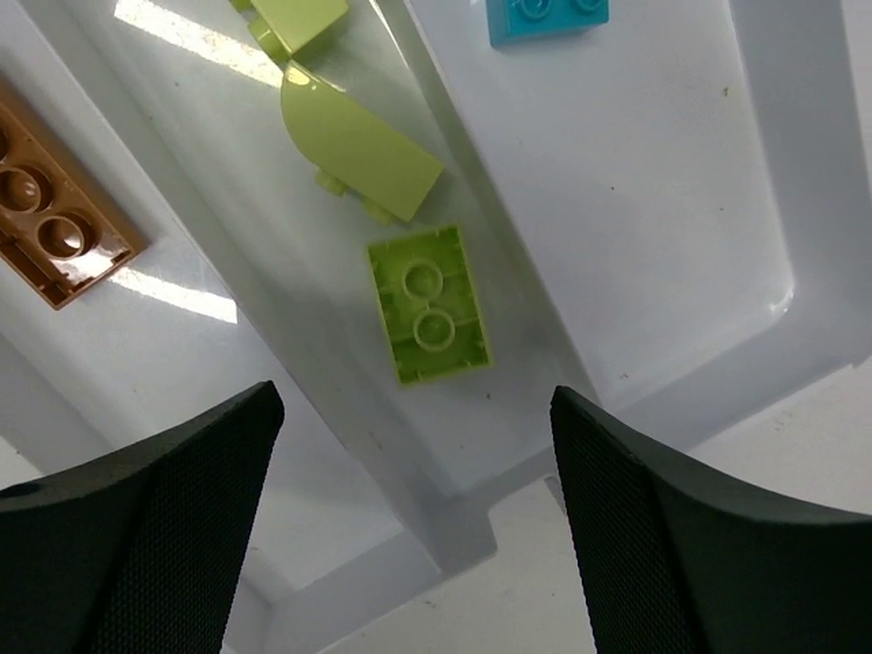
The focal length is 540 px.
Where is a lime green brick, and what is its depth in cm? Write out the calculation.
Pixel: (428, 303)
Opposite edges: (411, 236), (446, 375)
Apparent size = sqrt((446 - 411)^2 + (375 - 236)^2) = 143 px
Actual size ≈ 4.7 cm
Distance from the camera = focal length * actual size / apparent size = 540 * 4.7 / 143 = 17.7 cm
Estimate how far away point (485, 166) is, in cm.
16.8
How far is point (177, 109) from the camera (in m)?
0.158
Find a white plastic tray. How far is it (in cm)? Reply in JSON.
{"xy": [701, 312], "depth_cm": 21.5}
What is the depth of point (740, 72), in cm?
18.4
